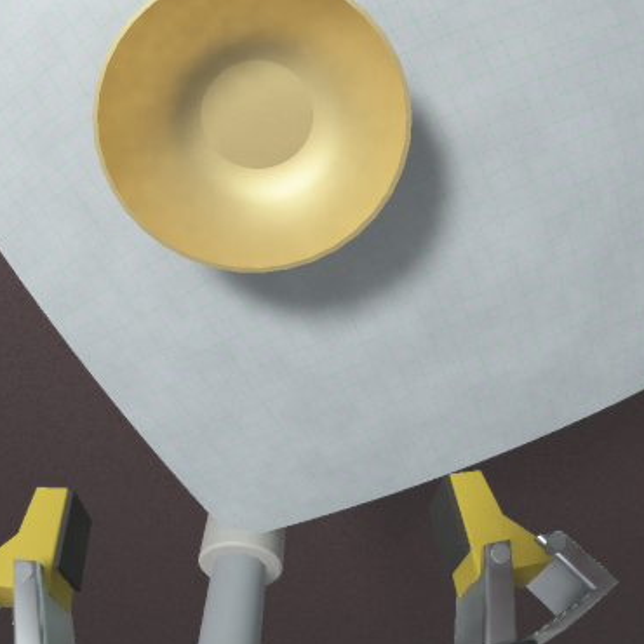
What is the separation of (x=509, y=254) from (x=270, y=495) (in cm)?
29.8

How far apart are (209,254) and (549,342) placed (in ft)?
0.882

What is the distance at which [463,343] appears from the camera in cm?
37.4

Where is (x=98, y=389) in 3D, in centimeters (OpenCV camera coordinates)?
(-62.3, 18.6, 129.1)

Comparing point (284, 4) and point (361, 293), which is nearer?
point (284, 4)

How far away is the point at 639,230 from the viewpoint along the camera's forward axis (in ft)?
1.083

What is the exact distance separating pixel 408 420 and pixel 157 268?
233 millimetres

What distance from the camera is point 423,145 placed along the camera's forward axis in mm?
305

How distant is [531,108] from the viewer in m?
0.292

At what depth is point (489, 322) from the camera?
14.40 inches

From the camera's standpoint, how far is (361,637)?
1.963 meters

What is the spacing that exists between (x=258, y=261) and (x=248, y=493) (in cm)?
25.6

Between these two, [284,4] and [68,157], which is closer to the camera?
[284,4]

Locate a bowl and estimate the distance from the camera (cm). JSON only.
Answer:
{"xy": [251, 117], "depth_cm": 29.1}

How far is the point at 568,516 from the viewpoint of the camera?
5.193ft

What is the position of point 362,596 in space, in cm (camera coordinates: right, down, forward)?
(18.8, 108.0, 177.9)

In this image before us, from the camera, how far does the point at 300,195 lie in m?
0.305
